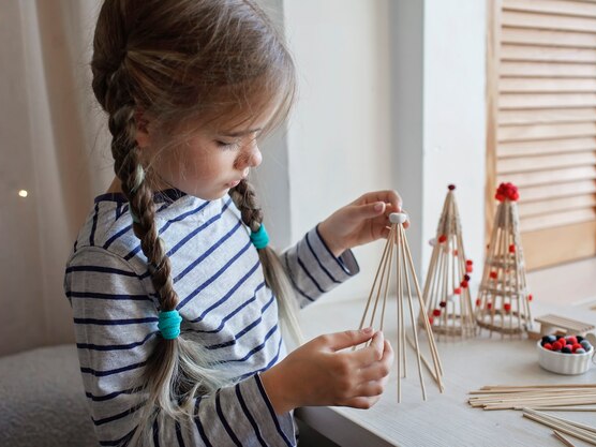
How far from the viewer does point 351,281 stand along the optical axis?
1157 millimetres

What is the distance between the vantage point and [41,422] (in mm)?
896

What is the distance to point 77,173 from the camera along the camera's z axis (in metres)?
0.98

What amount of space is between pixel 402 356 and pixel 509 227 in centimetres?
28

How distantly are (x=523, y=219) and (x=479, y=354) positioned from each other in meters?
0.55

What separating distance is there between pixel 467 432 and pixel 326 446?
42 centimetres

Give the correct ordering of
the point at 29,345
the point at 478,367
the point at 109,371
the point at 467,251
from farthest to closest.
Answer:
the point at 467,251, the point at 29,345, the point at 478,367, the point at 109,371

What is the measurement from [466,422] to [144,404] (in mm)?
370

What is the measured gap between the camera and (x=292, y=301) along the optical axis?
0.90 meters

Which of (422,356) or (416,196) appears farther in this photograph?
(416,196)

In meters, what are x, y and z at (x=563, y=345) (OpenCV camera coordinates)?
(0.36, 0.17, 0.80)

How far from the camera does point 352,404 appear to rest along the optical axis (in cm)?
64

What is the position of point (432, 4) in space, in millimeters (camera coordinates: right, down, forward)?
(244, -396, 1061)

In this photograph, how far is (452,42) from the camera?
1.10 meters

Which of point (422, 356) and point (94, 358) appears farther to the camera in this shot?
point (422, 356)

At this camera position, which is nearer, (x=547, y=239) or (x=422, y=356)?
(x=422, y=356)

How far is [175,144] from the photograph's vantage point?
2.14 feet

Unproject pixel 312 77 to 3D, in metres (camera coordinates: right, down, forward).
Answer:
(0.03, -0.26, 1.04)

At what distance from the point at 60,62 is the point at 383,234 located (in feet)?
1.89

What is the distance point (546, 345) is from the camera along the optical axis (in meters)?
0.82

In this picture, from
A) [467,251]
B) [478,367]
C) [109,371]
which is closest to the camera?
[109,371]

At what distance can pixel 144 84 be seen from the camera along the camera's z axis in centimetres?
63

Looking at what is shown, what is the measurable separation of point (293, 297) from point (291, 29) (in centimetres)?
45
